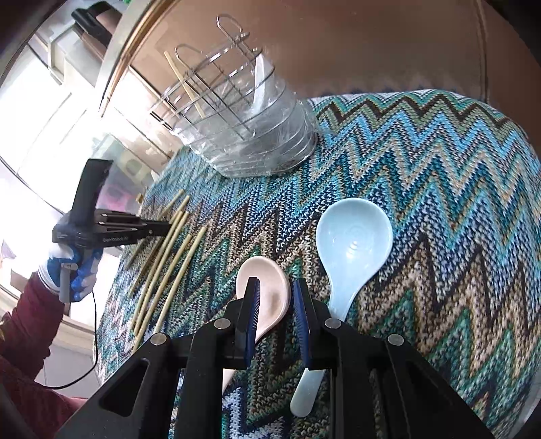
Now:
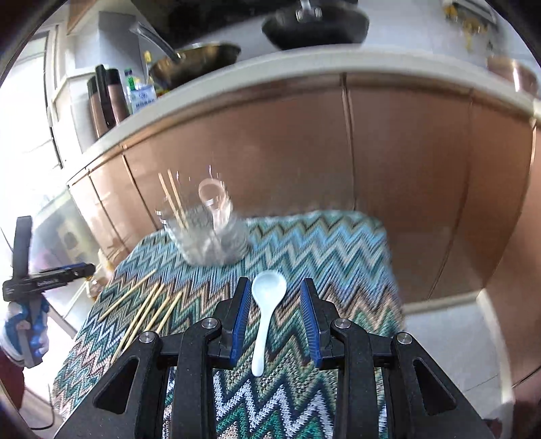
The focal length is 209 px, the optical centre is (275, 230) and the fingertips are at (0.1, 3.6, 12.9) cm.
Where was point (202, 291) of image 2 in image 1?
[234, 227]
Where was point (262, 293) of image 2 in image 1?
[336, 252]
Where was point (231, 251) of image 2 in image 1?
[282, 153]
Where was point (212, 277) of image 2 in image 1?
[252, 199]
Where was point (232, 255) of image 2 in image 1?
[283, 158]
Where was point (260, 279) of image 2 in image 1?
[336, 214]
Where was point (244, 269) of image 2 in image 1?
[307, 183]
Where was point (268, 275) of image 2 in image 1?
[353, 203]
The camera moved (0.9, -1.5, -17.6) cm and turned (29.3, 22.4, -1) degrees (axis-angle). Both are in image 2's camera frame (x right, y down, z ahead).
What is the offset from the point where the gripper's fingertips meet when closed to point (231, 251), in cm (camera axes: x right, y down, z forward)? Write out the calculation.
Same point in image 1: (282, 153)
Lens distortion: small
With the camera's turn undone = (282, 153) rotated by (-29.3, -22.4, 1) degrees = (197, 263)
Shift in x = 197 - 231 = -34 px
Pixels from centre = 197 - 275 = -78 px
Depth = (focal length * move right - pixels from centre * move ahead) / shift = (209 * 0.9 - (-78) * (-17.6)) / (-34) = (188.1 - 1372.8) / (-34) = -1184.7 / (-34) = 34.8 cm
Right of the camera = (x - centre x) * depth / focal length = (231 - 275) * 34.8 / 209 = -7.3 cm
Down from the camera = (y - centre y) * depth / focal length = (251 - 230) * 34.8 / 209 = 3.5 cm
Offset = (right, down, depth) - fingertips = (-7.3, 3.5, 34.8) - (0.1, 3.6, 12.9) = (-7.4, -0.1, 21.9) cm
Would the fingertips close on that exact spot? no
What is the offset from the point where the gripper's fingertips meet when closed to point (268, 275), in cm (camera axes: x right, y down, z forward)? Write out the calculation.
Same point in image 1: (353, 203)
Lens distortion: small
With the camera's turn undone = (353, 203) rotated by (-29.3, -22.4, 1) degrees = (268, 314)
Shift in y = 314 - 275 = 39 px
Pixels from centre = 314 - 230 = 84 px
Depth = (focal length * move down - pixels from centre * move ahead) / shift = (209 * (-1.5) - 84 * (-17.6)) / 39 = (-313.5 - (-1478.4)) / 39 = 1164.9 / 39 = 29.9 cm
Right of the camera = (x - centre x) * depth / focal length = (268 - 275) * 29.9 / 209 = -1.0 cm
Down from the camera = (y - centre y) * depth / focal length = (275 - 230) * 29.9 / 209 = 6.4 cm
Offset = (right, down, depth) - fingertips = (-1.0, 6.4, 29.9) - (0.1, 3.6, 12.9) = (-1.1, 2.8, 17.0) cm
Would the fingertips close on that exact spot? no
